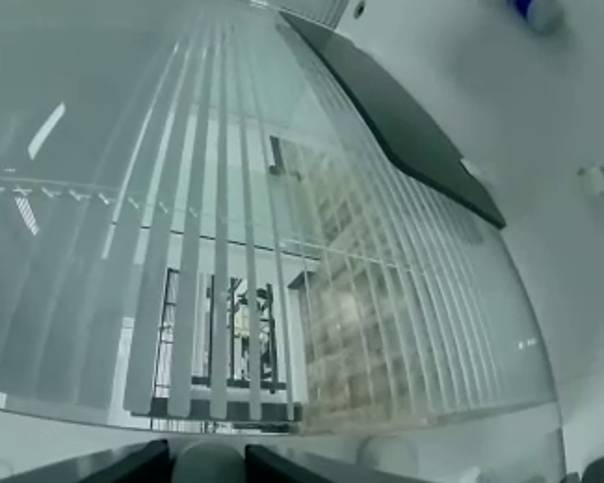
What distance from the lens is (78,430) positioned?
6.8cm

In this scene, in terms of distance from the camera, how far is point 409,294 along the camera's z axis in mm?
241

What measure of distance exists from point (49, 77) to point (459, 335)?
0.511m

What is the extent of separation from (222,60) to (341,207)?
0.328 meters

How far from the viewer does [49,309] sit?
0.108 meters

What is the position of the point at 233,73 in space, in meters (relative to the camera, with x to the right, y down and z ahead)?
(-0.085, -0.249, 0.392)

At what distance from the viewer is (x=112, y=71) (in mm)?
285

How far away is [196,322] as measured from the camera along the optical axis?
0.146 metres

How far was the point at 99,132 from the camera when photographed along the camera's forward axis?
0.688 ft

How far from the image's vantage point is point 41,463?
0.172ft

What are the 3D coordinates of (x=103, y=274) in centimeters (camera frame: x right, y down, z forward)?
(-11.5, 1.5, 13.6)

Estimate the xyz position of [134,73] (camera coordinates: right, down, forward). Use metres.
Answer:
(-0.188, -0.224, 0.299)

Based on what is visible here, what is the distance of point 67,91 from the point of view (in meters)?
0.230

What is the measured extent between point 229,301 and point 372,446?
0.384 feet

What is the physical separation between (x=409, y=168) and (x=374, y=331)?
0.611 ft

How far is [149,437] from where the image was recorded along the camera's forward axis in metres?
0.081

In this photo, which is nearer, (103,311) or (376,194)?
(103,311)

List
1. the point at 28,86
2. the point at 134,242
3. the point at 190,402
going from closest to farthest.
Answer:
the point at 190,402 → the point at 134,242 → the point at 28,86

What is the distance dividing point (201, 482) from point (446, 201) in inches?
14.32

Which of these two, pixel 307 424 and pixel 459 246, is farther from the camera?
pixel 459 246

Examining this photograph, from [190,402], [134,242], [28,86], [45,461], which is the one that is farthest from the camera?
[28,86]

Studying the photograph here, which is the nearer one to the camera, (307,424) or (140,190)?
(307,424)

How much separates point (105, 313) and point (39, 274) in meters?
0.050
